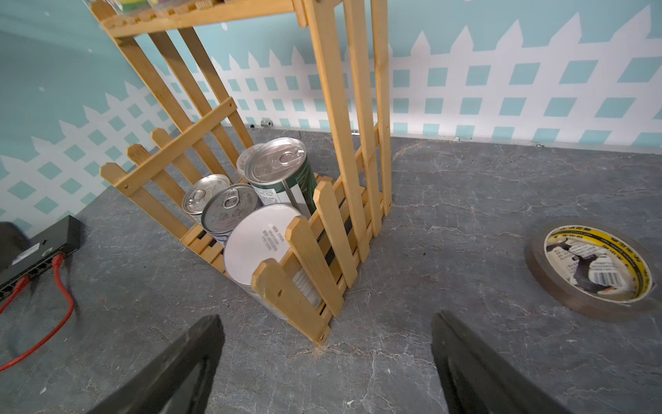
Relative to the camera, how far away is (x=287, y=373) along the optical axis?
0.260 metres

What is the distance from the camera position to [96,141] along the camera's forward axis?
2.016ft

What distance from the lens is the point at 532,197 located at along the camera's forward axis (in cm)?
32.5

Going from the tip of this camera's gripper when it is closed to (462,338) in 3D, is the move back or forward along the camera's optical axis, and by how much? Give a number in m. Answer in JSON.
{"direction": "back", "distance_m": 0.017}

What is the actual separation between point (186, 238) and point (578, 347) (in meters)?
0.498

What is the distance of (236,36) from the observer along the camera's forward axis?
0.505m

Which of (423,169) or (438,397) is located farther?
(423,169)

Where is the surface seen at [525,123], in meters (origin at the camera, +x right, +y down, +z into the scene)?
(0.350, -0.125, 0.405)

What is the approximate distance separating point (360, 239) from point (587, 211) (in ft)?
0.966

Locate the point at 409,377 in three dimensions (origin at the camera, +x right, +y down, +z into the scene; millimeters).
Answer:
(84, 167, 234)

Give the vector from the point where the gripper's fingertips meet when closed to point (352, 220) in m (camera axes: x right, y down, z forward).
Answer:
(0.028, -0.030, 0.159)

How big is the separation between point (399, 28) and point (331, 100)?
328mm

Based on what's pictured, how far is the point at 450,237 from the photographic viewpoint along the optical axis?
316 millimetres

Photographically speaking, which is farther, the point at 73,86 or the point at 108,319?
the point at 73,86

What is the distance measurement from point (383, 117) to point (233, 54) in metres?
0.472

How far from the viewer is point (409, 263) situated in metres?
0.306

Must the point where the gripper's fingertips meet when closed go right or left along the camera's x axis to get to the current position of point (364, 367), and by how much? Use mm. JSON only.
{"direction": "right", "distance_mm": 41}

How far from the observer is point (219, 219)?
28.8 cm

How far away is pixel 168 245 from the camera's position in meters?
0.425

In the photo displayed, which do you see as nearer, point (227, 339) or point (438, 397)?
point (438, 397)

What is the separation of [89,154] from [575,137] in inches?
41.88

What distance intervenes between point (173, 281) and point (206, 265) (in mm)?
57

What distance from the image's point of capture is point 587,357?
0.215 metres

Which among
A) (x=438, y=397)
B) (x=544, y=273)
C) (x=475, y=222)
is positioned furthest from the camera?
(x=475, y=222)

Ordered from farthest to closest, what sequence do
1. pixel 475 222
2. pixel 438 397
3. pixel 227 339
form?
pixel 475 222, pixel 227 339, pixel 438 397

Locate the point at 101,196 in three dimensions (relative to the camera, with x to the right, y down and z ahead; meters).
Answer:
(-0.569, -0.009, 0.585)

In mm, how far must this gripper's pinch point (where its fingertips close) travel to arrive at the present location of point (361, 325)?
202
